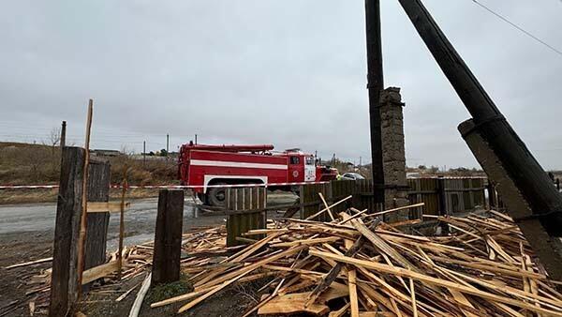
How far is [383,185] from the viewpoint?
564cm

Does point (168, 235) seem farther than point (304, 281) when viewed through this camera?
Yes

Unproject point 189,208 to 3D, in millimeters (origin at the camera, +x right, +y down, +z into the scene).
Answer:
(-4384, 2406, 12812)

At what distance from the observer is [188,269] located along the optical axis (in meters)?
3.61

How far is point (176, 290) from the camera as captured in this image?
2.97 meters

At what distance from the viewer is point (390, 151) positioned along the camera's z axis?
535cm

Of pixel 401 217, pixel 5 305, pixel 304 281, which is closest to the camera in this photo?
pixel 304 281

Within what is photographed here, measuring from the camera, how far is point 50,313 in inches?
105

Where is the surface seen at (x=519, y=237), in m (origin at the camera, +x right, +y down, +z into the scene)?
(3.13, 1.04, 3.50)

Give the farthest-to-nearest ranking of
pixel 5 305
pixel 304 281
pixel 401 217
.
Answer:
1. pixel 401 217
2. pixel 5 305
3. pixel 304 281

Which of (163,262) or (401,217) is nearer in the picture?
(163,262)

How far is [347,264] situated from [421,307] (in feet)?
2.14

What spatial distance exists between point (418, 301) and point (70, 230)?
336cm

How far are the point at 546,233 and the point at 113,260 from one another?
5235mm

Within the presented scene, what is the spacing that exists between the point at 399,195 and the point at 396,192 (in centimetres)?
8

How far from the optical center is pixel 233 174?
11.2m

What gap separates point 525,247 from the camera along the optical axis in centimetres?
333

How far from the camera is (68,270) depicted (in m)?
2.74

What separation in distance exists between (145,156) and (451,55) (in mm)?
29851

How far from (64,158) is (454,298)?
3.93m

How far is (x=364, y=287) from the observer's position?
7.64 ft

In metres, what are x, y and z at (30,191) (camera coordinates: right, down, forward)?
(-16.91, 2.24, 18.02)
